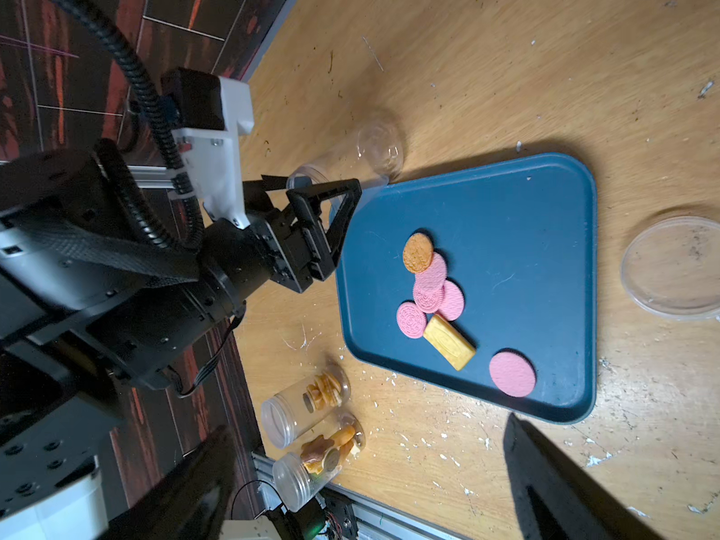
From the lens, the tan round is about 33.5 centimetres away.
The separation between the fingertips and the upended jar at (303, 403) measures 37.8 centimetres.
Depth-wise, along the approach, the blue tray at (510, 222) lies in front of the fingers by 20.2 centimetres.
Relative to the gripper, the blue tray is on the right.
